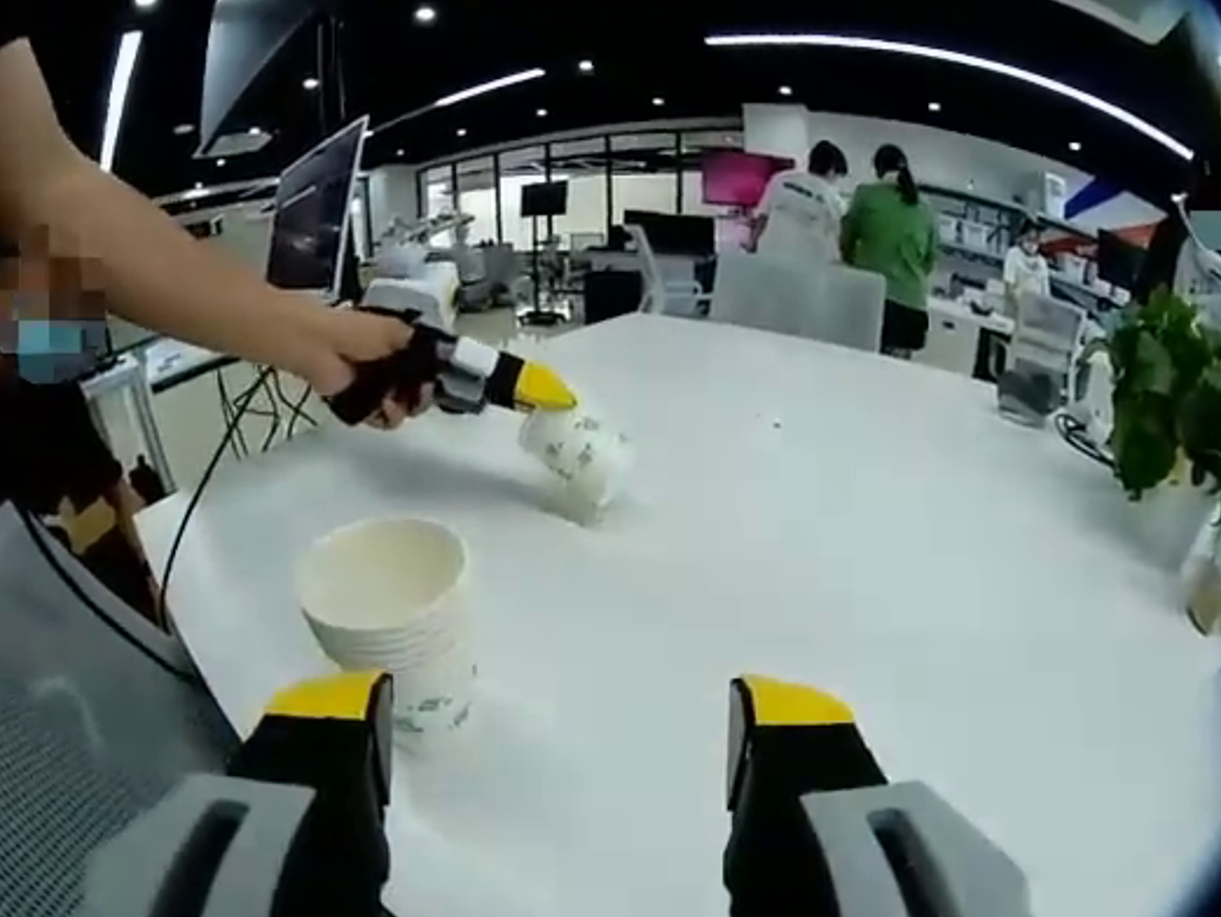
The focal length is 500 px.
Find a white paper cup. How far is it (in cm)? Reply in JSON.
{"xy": [578, 443], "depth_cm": 38.1}
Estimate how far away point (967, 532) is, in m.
0.336
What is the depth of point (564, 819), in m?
0.174
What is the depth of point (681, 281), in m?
4.021
